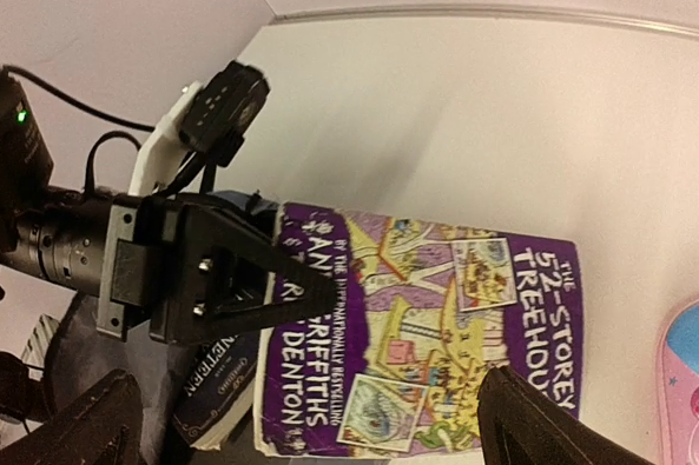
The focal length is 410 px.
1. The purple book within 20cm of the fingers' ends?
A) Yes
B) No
A) Yes
